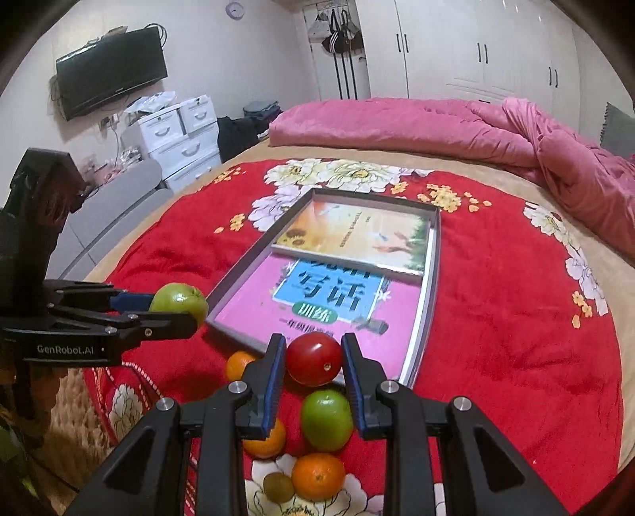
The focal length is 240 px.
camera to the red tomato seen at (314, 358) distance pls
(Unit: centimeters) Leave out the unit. 10.7
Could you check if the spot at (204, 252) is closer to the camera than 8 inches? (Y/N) N
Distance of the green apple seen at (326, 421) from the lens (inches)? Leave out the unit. 6.4
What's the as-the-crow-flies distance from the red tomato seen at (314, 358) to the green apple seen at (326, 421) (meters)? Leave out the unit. 0.091
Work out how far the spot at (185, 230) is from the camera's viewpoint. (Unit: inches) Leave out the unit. 16.7
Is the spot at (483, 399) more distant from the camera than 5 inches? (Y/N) Y
